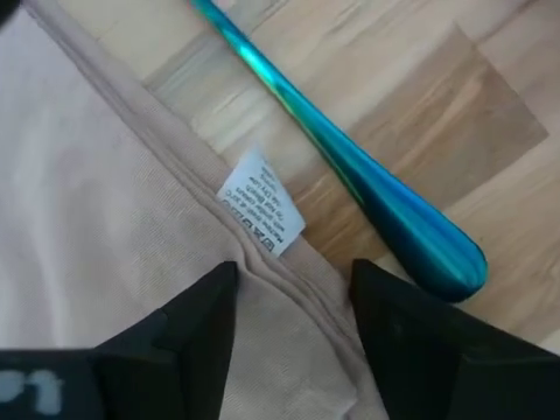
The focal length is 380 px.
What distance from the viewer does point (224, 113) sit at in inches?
4.12

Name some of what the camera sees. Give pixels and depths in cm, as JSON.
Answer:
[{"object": "teal utensil", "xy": [355, 163], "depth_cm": 9.9}, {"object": "beige napkin", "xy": [27, 210], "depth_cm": 11.6}]

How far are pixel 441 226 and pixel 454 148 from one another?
0.066ft

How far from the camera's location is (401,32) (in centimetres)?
9.7

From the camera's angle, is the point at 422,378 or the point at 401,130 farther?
the point at 401,130

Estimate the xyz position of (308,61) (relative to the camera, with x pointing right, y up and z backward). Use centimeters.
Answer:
(0.7, 4.0, -10.1)

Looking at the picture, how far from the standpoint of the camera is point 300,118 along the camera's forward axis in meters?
0.10

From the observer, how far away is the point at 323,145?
0.10m

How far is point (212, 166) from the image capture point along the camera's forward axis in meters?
0.11

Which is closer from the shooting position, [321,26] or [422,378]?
[422,378]

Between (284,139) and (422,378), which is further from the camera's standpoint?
(284,139)

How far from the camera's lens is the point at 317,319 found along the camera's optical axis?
103 millimetres

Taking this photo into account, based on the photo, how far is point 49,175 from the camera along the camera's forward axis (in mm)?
114

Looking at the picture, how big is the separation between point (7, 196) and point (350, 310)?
0.11 m

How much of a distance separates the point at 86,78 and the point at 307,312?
0.09 metres

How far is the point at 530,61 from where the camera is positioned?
0.09 metres

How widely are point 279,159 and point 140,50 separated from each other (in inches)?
2.03

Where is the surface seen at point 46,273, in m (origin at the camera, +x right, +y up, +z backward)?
(-0.075, -0.020, -0.116)
